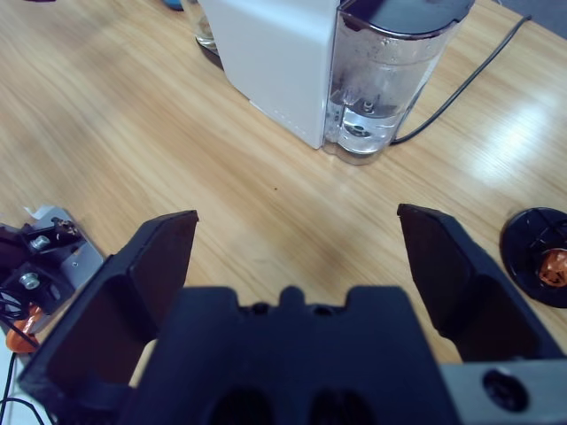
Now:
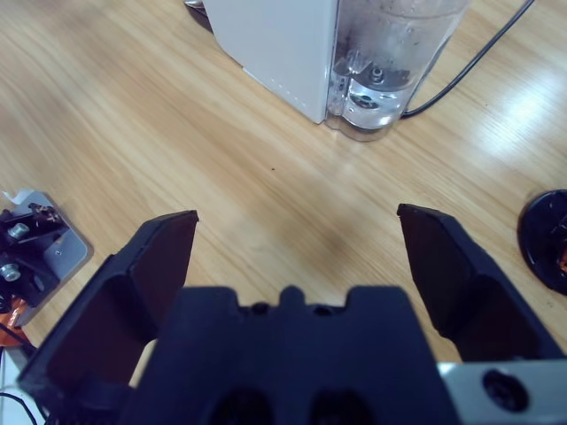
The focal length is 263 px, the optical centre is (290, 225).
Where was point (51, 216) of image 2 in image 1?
[71, 230]
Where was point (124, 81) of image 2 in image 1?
[142, 110]
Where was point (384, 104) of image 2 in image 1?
[375, 132]
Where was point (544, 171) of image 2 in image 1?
[522, 191]
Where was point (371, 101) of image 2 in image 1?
[363, 130]
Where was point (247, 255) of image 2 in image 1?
[251, 267]
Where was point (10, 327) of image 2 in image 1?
[25, 333]
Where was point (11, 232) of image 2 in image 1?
[33, 243]
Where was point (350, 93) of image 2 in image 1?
[344, 123]
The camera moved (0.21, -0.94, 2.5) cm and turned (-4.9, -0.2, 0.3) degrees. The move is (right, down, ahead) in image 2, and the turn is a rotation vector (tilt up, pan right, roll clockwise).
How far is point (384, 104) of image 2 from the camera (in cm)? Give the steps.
In image 1: (375, 132)
Lens distortion: small
Without the rotation = (375, 132) rotated by (4.9, 0.2, -0.3) degrees = (378, 105)
Disparity in x = 378 - 384 = -6 px, too small to triangulate
Depth by eye ≈ 23.9 cm
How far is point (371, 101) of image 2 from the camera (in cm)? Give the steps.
In image 1: (363, 130)
Lens distortion: small
Without the rotation = (363, 130) rotated by (4.9, 0.2, -0.3) degrees = (366, 103)
Disparity in x = 366 - 371 = -5 px, too small to triangulate
Depth by eye ≈ 23.7 cm
